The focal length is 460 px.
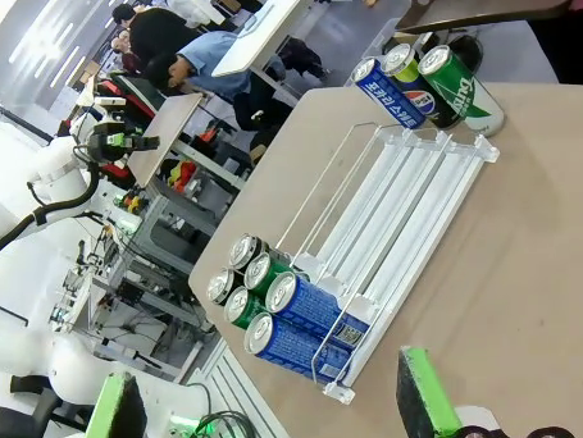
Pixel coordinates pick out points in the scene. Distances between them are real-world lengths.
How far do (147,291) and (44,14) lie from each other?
3.307 meters

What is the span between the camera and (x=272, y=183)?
1055mm

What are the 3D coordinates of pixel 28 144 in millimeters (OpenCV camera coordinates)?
(-2561, -757, 4020)

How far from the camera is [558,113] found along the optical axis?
1.684ft

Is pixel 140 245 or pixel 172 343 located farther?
pixel 172 343

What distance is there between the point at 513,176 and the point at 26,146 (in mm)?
4527

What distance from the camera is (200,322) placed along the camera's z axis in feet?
9.473

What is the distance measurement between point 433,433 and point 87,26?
5244 millimetres

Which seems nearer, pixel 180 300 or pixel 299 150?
pixel 299 150

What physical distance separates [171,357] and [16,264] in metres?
1.291

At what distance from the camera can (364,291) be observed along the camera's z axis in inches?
24.64

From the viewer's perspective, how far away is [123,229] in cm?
271.7

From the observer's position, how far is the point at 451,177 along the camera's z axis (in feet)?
1.981

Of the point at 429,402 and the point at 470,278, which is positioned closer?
the point at 429,402

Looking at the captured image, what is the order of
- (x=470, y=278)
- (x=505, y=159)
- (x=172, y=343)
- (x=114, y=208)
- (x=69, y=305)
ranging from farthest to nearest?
(x=172, y=343)
(x=114, y=208)
(x=69, y=305)
(x=505, y=159)
(x=470, y=278)

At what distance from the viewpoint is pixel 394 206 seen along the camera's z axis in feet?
2.187

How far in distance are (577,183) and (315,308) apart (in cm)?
33.1

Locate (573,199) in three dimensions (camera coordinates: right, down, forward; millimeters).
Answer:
(305, -25, 442)

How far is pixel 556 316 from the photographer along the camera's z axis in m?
0.395

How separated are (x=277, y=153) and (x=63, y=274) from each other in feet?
7.242

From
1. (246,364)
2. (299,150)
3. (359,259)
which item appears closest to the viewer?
(359,259)

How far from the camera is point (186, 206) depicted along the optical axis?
2869mm

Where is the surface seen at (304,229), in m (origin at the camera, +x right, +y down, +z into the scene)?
(0.023, 0.020, 0.846)
